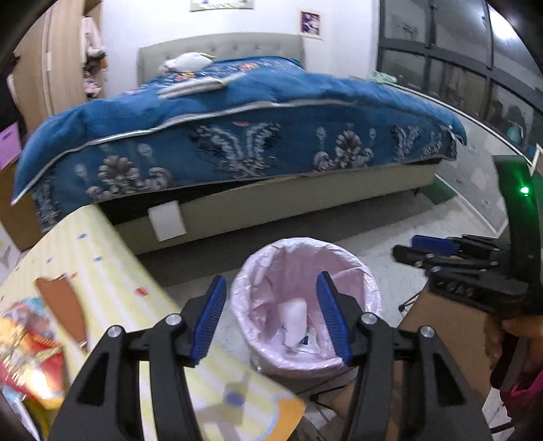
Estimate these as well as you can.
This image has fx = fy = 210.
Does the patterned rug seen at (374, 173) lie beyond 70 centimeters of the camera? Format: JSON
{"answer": null}
Quick check: how far is pixel (296, 339) from pixel (339, 186) in cm? Format: JSON
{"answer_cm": 50.9}
